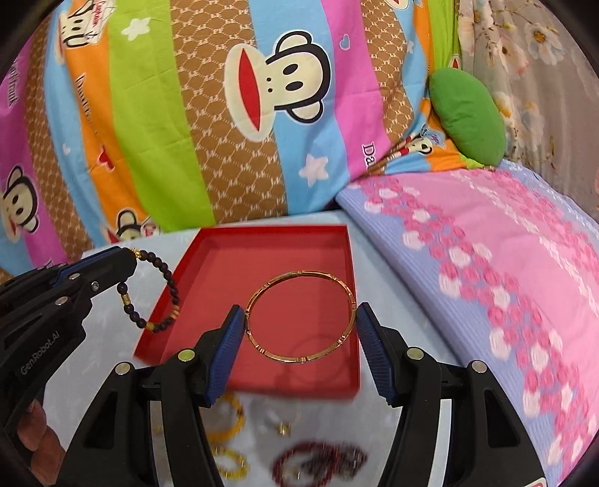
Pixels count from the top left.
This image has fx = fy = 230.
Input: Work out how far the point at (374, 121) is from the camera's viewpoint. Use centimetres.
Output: 41.6 centimetres
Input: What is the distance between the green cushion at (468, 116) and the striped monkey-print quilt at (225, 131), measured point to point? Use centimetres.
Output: 66.0 centimetres
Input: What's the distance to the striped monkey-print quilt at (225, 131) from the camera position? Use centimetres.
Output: 33.5 centimetres
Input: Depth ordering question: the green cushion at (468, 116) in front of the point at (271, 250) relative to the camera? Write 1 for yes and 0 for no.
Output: 0
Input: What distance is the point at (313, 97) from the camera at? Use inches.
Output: 13.3 inches
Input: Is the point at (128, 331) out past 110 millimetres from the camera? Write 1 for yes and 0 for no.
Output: 1
